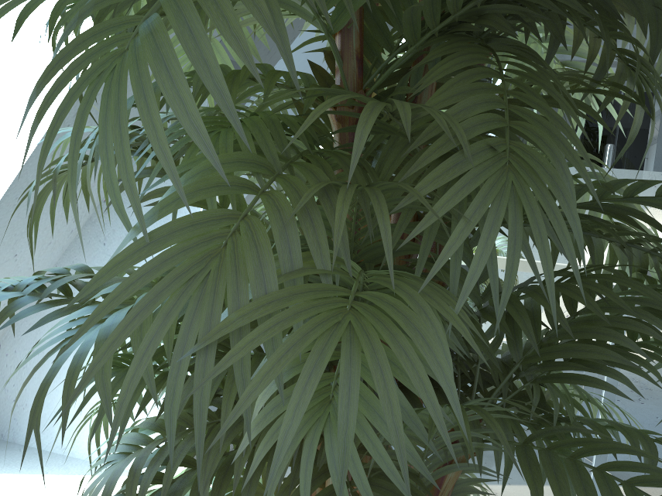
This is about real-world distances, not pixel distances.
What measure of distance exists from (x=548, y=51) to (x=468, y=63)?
0.81ft

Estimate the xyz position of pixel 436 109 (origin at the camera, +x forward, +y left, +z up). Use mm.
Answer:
(432, -66, 87)

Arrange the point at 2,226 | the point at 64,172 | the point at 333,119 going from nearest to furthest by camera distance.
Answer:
1. the point at 333,119
2. the point at 64,172
3. the point at 2,226

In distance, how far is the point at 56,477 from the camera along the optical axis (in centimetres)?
217

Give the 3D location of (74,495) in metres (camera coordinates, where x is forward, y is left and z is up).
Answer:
(2.06, 0.78, -0.75)

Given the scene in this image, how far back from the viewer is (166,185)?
213 centimetres

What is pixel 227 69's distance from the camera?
61 cm

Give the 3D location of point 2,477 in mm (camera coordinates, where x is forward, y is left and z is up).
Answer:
(2138, 1033, -721)

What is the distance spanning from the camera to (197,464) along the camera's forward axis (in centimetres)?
35

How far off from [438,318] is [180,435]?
0.29 m

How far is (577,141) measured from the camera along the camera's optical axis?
48 centimetres

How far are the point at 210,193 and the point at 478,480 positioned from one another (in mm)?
437

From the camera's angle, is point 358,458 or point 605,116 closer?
point 358,458

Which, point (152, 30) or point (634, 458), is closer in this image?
point (152, 30)

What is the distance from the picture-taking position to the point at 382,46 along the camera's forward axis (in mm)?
665

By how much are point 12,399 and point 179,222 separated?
232cm

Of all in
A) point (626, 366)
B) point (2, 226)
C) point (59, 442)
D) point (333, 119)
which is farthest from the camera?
point (59, 442)

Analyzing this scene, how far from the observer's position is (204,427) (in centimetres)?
35

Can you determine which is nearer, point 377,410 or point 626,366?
point 377,410

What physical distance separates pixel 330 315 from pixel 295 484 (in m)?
0.33

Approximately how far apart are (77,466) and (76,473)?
2.0 inches

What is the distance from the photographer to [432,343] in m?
0.35

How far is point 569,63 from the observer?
988 millimetres
